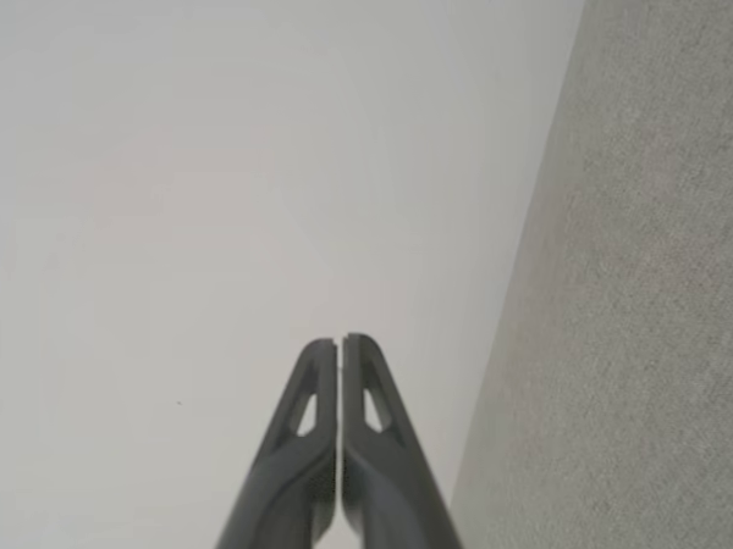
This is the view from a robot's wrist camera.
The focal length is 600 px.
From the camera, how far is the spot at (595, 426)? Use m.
Depth: 0.295 meters.
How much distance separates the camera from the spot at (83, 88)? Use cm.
Maybe 47.4 centimeters.
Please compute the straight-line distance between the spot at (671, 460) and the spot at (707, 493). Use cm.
About 2.1 centimeters, straight-line.
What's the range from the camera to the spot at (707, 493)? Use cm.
Close to 21.8 centimeters.
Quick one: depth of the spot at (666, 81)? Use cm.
25.4 centimeters from the camera.
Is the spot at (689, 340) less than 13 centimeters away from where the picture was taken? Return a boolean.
False
